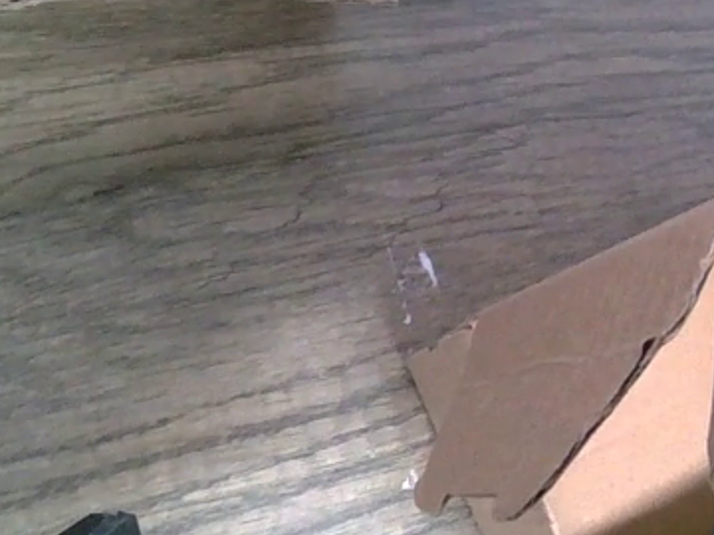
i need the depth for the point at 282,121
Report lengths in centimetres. 24.0 cm
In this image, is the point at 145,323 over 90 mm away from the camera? yes
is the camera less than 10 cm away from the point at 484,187 no
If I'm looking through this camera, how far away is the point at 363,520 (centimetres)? 21.5 cm
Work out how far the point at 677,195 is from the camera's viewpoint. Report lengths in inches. 10.3 in
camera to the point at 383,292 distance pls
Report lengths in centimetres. 23.3 cm
